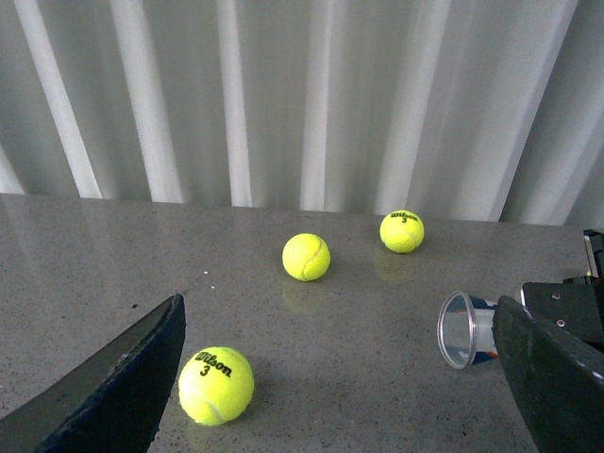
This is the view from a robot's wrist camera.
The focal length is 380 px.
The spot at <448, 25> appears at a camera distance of 54.4 cm.
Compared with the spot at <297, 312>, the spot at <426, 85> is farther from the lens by 11.1 cm.
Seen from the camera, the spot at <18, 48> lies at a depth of 59.1 cm.
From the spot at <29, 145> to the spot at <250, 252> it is 47.3 cm.
